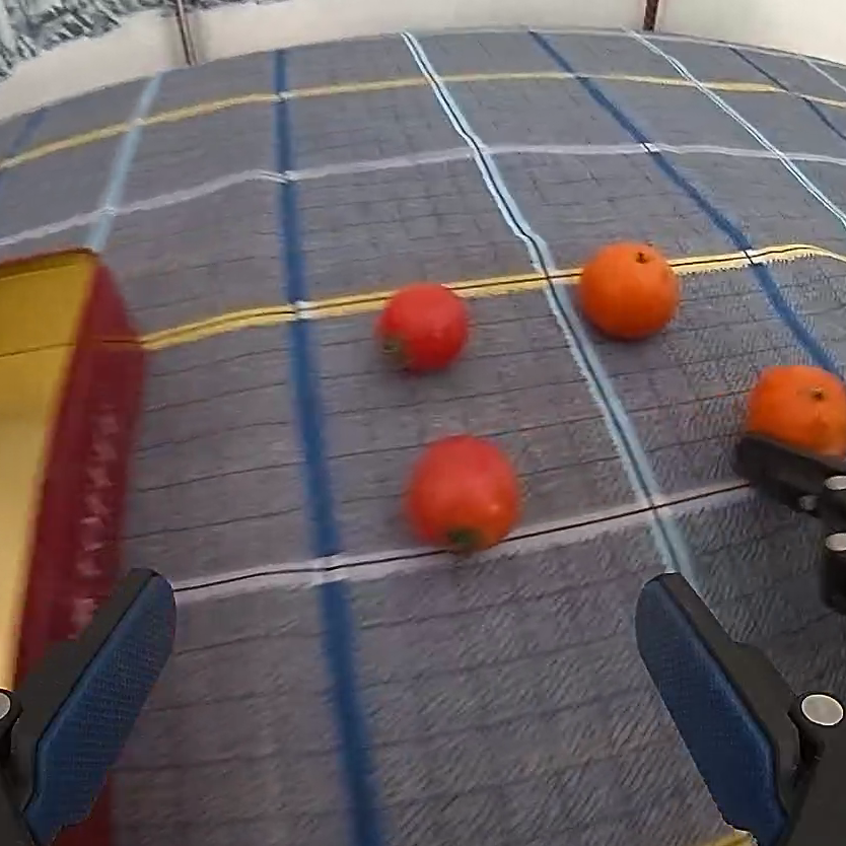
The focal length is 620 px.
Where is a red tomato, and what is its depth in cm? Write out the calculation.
Position in the image: (465, 487)
Edge pixels: (452, 549), (478, 438)
Size in pixels = sqrt((478 - 452)^2 + (549 - 438)^2) = 114 px
Actual size ≈ 3.2 cm
Distance = focal length * actual size / size in pixels = 620 * 3.2 / 114 = 17.4 cm
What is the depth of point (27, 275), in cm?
20.6
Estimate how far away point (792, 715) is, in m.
0.06
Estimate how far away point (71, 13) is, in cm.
45.7
